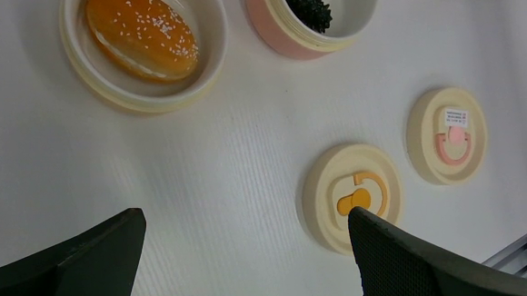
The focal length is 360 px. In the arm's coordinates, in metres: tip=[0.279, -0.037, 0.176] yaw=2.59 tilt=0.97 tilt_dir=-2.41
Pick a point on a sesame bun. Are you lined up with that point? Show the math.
Sesame bun: at (136, 29)
Spot straight below the gripper: (171, 200)
Error right in the picture ~ -0.035 m
Error up in the picture ~ 0.115 m
Picture right, in the arm's axes = (cos(yaw), sin(yaw)) = (cos(2.59), sin(2.59)) = (-0.852, 0.524)
Picture up, in the arm's axes = (-sin(yaw), cos(yaw)) = (-0.524, -0.852)
Move = error right * picture right + error up * picture up = -0.035 * (-0.852, 0.524) + 0.115 * (-0.524, -0.852) = (-0.030, -0.116) m
New position = tip + move = (0.279, -0.037) + (-0.030, -0.116) = (0.249, -0.153) m
Distance to move = sqrt((-0.030)**2 + (-0.116)**2) = 0.120 m
Lined up (within 0.02 m)? 0.120 >= 0.02, so no
